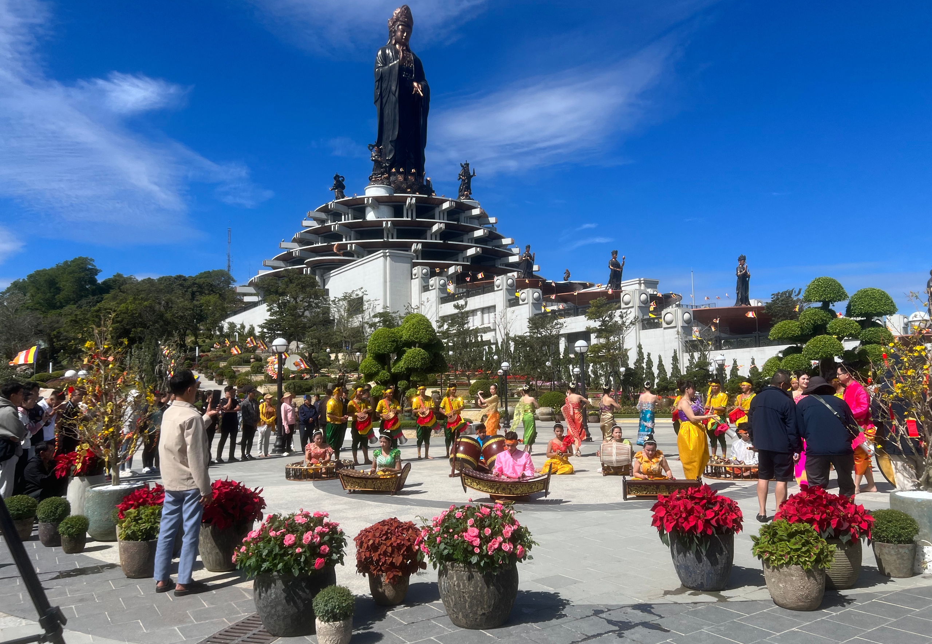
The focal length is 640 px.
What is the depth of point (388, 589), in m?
5.156
